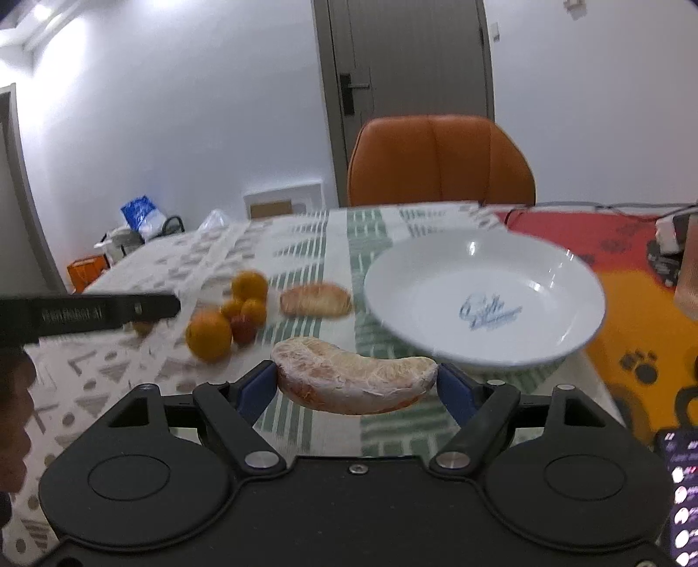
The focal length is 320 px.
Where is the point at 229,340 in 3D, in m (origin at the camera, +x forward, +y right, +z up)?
(0.250, -0.105, -0.043)

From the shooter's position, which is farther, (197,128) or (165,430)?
(197,128)

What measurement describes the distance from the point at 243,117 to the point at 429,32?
3.569ft

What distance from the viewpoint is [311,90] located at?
4.728 ft

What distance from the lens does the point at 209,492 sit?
4.4 centimetres

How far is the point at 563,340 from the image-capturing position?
0.201 meters

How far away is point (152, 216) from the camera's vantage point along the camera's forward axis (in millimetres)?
1675

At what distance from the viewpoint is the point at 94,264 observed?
1805 mm

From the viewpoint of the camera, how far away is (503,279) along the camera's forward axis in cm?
29.6

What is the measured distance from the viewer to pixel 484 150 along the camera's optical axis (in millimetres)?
733

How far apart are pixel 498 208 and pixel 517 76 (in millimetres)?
1084

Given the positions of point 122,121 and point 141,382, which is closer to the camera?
point 141,382

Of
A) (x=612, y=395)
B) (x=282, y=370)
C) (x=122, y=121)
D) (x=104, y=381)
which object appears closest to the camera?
(x=282, y=370)

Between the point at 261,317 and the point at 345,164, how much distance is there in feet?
4.971

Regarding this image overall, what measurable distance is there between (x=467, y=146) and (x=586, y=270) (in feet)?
2.016

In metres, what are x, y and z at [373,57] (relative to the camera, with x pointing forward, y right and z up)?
(1.343, 0.078, 1.164)

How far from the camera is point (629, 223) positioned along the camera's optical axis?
0.429 meters
